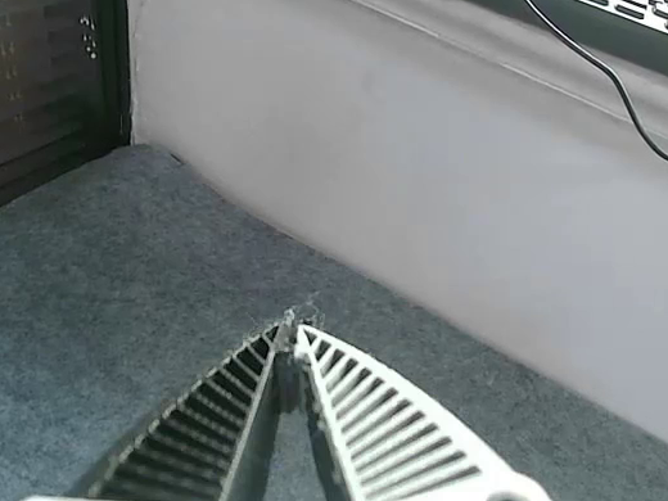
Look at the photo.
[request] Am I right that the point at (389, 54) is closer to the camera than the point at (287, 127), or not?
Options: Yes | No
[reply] Yes
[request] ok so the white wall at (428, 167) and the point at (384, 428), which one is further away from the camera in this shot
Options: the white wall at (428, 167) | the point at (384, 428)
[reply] the white wall at (428, 167)
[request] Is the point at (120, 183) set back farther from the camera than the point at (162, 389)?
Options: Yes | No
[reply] Yes
